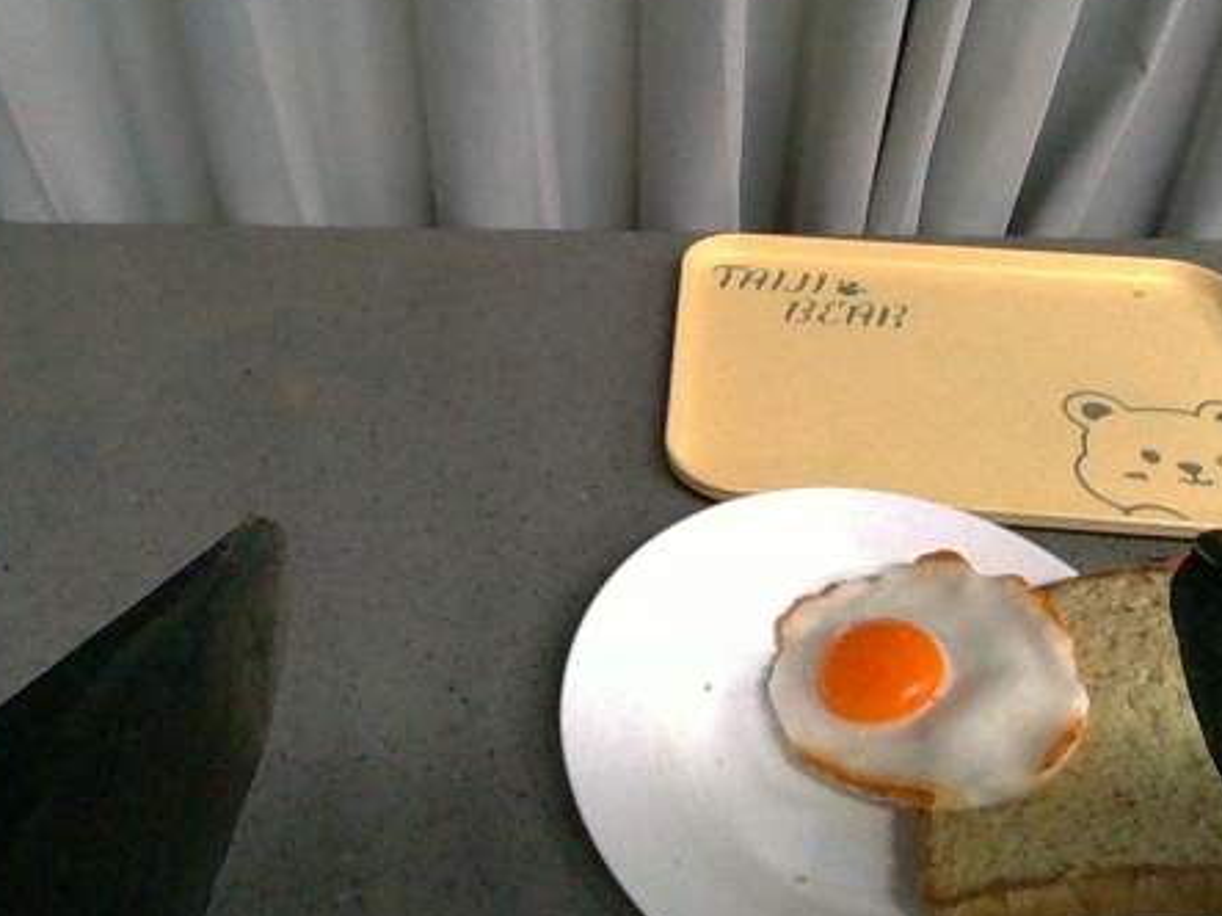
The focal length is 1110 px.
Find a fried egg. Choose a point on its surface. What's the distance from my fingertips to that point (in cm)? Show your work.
Where the fingertips would meet: pixel (721, 559), depth ≈ 10.2 cm
Fried egg: pixel (922, 685), depth ≈ 34.7 cm
Ahead = object depth − fingertip depth = 34.7 − 10.2 = 24.5 cm
Right of the fingertips ≈ 8.5 cm
Down from the fingertips ≈ 9.2 cm
Total distance = √(ahead² + right² + down²) = √(24.5² + 8.5² + 9.2²) = 27.5 cm
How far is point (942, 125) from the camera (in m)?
0.656
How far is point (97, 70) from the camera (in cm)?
64.7
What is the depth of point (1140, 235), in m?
0.734
